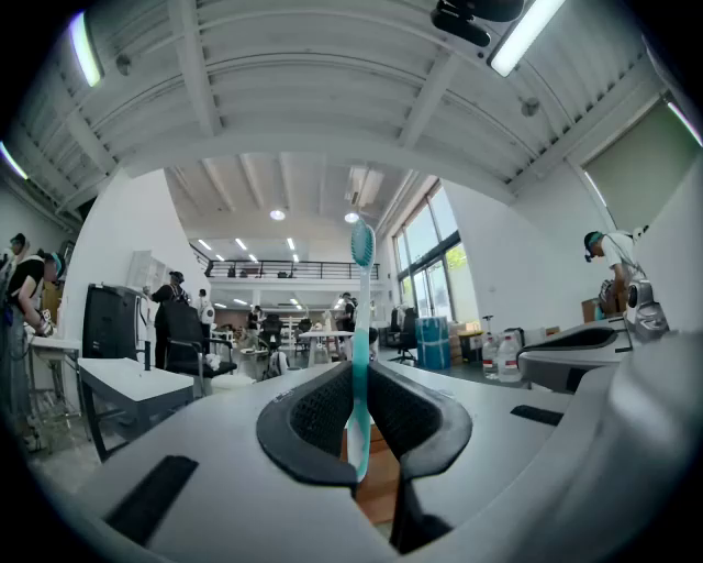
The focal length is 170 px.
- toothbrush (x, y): <359, 353>
